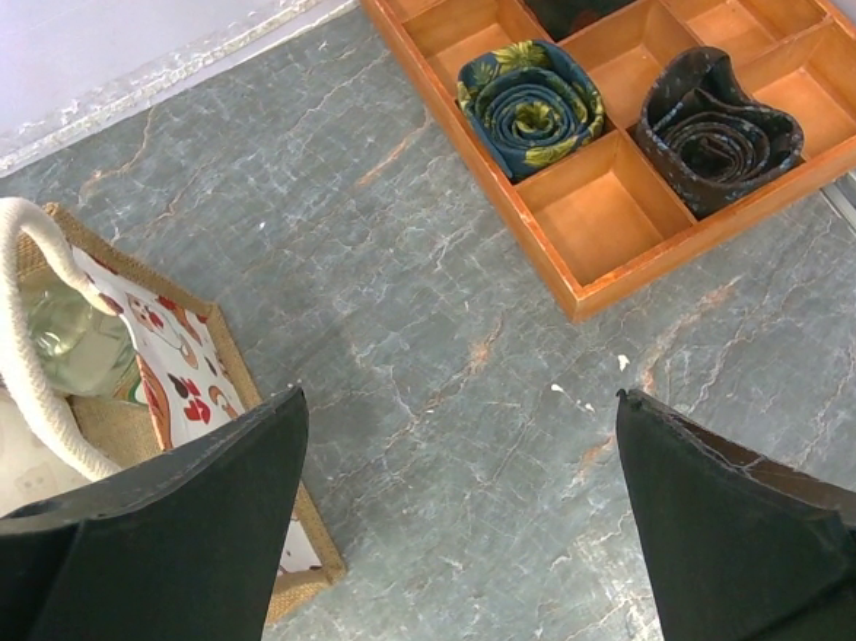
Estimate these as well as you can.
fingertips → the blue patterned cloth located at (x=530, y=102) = 31.3 cm.
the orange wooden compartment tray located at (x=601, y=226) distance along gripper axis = 23.8 cm.
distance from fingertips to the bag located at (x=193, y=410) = 18.2 cm.
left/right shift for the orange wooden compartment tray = Right 9.8 cm.
